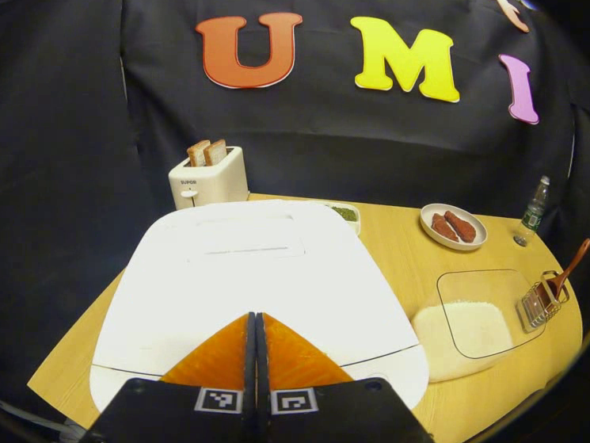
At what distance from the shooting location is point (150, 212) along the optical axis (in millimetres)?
749

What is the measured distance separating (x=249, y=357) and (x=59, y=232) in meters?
0.704

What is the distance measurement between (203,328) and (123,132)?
0.721m

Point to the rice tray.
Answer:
(475, 315)

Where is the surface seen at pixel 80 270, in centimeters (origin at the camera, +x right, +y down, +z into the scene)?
(-62.2, 17.3, 53.1)

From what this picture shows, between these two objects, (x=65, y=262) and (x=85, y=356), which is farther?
(x=65, y=262)

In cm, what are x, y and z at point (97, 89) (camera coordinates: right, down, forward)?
(-53.0, -41.7, 44.3)

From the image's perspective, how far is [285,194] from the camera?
2.401 ft

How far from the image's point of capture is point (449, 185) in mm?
688

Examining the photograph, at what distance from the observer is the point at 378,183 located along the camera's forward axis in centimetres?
70.5

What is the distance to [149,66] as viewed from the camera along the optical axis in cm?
51.2

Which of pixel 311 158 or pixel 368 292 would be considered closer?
pixel 368 292

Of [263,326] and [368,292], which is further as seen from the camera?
[368,292]

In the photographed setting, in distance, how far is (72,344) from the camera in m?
0.218

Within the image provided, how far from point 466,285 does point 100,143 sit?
94.8 centimetres

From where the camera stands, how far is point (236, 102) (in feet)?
1.954

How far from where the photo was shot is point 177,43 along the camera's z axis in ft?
1.595

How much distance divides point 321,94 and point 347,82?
8.4 cm

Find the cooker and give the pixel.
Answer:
[254,279]
